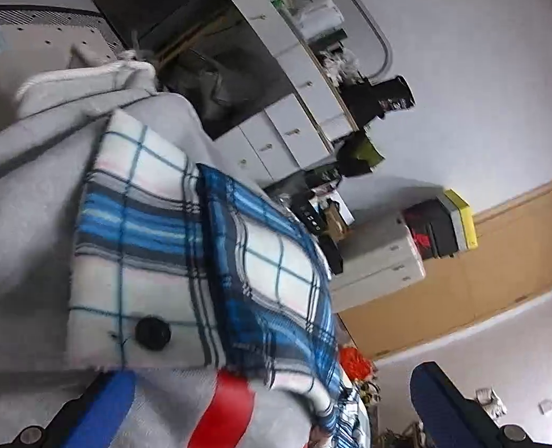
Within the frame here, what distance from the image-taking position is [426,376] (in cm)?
9.1

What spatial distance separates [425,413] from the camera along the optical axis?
0.086 m

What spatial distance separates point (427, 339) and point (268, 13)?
2512 millimetres

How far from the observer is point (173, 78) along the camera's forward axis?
62.57 inches

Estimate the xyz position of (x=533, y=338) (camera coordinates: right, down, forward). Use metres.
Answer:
(1.956, 0.753, 1.760)

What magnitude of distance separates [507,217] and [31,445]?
8.111 ft

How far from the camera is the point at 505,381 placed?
64.08 inches

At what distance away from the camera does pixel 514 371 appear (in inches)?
64.90

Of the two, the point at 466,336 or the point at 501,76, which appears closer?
the point at 501,76

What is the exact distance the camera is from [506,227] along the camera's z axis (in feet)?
6.189

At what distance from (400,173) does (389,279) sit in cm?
69.8

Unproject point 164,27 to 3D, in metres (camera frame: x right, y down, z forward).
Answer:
(-0.554, -1.045, 1.398)

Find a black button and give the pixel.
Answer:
(151, 331)

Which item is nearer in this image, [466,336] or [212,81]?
[212,81]

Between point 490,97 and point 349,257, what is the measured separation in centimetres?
139.8

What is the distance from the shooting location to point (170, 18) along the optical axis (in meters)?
1.346

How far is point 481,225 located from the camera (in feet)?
6.331
